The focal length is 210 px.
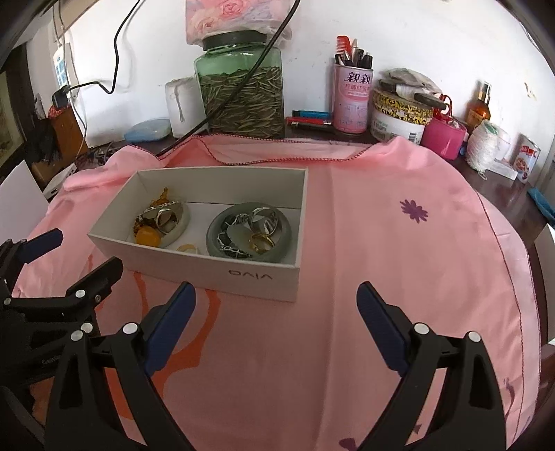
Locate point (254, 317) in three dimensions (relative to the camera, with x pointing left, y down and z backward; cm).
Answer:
(1.4, 6.2, -13.6)

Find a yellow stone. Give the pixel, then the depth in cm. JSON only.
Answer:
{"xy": [147, 237], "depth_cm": 16.6}

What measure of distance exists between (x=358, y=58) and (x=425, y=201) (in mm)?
239

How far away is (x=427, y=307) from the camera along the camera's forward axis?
12.5 cm

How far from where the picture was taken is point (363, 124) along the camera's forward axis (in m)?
0.306

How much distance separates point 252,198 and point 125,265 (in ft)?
0.456

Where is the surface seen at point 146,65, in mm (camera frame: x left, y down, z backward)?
(275, -344, -290)

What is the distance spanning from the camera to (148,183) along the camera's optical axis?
0.203 meters

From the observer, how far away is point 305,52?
10.73 inches

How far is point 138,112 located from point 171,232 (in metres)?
0.419

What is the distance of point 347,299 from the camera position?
140 millimetres

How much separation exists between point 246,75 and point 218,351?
0.275 metres

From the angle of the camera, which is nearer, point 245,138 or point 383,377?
point 383,377

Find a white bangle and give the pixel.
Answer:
(184, 221)

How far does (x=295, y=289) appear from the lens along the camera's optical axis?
126 mm

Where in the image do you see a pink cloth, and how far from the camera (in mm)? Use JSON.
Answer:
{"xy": [381, 260], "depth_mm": 158}

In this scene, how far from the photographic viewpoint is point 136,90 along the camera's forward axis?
33.5cm

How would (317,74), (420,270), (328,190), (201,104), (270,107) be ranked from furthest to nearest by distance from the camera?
1. (201,104)
2. (317,74)
3. (270,107)
4. (328,190)
5. (420,270)

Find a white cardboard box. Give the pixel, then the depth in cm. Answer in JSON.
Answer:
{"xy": [207, 269], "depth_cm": 12.5}

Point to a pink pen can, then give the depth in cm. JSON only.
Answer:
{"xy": [351, 98], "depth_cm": 27.2}

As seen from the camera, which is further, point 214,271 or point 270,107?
point 270,107

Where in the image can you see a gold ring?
(262, 243)

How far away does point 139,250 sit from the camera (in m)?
0.128
